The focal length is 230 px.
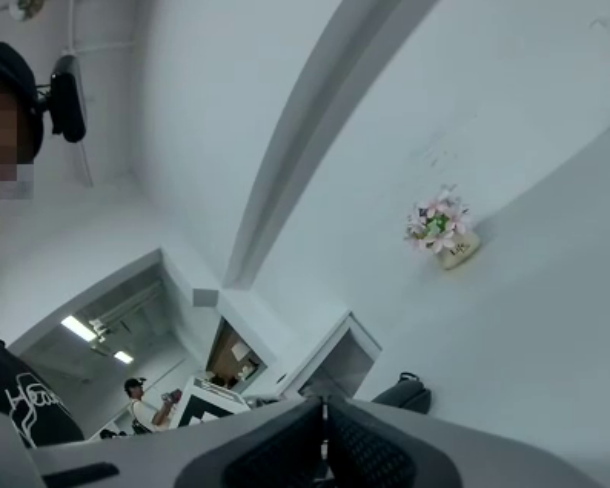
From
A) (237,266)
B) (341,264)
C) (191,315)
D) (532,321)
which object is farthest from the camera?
(191,315)

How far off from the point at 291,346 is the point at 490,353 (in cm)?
139.9

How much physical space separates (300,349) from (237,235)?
27.92 inches

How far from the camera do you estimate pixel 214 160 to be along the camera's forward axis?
112.8 centimetres

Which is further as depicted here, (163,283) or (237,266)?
(163,283)

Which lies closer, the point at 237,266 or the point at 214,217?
the point at 214,217

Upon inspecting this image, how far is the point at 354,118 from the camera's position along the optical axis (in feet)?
2.537

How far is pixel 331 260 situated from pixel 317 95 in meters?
0.704

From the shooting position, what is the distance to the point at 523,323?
0.193 metres

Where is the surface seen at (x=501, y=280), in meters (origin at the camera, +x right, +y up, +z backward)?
(0.324, -0.051, -0.303)

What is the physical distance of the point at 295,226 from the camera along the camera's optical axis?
3.847ft

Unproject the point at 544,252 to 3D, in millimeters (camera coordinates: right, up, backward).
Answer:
(364, 1, -250)

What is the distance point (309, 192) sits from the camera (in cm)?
103.2

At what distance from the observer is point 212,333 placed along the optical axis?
282.9cm

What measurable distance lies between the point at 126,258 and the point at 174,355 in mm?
3743

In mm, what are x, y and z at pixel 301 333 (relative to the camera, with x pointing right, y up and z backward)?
(-29, -623, -1533)

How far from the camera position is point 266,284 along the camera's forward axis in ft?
5.230

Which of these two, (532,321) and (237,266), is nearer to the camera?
(532,321)

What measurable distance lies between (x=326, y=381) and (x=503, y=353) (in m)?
1.672

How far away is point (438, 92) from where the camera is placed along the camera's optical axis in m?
0.566

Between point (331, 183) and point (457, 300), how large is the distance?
0.690m

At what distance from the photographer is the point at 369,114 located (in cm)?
73.2

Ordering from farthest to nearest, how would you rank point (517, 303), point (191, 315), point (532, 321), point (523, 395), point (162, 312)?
point (162, 312), point (191, 315), point (517, 303), point (532, 321), point (523, 395)
